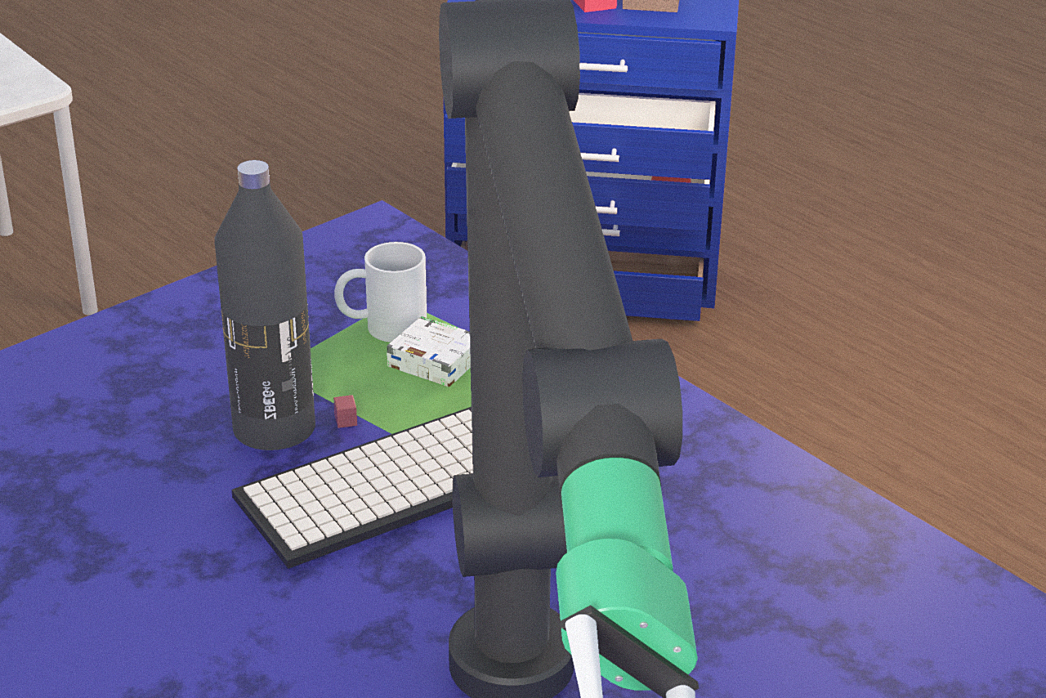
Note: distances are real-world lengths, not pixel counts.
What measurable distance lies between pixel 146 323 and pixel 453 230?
4.573ft

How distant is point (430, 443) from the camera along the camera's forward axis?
187.1 cm

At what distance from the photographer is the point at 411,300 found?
203.8 cm

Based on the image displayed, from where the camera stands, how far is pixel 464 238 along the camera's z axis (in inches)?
135.65

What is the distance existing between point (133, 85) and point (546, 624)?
9.833ft

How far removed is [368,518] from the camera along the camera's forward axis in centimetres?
176.6

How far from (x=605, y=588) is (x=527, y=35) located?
44.3cm

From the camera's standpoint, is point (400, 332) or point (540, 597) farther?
point (400, 332)

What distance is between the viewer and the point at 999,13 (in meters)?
4.697

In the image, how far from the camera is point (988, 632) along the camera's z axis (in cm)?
166.1

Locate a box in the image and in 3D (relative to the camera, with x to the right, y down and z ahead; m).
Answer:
[431,351], at (-0.101, 0.003, 1.995)

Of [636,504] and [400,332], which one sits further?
[400,332]

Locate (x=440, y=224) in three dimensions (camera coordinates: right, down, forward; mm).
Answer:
(-172, -259, 3727)

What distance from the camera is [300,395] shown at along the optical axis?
186.8cm

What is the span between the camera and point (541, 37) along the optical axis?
1.296m

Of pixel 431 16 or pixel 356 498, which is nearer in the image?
pixel 356 498

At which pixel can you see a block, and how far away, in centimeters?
[345,411], 191.0 centimeters

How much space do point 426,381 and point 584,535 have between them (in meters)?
0.909

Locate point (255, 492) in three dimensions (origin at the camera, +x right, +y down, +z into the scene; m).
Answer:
(-0.269, 0.144, 1.799)
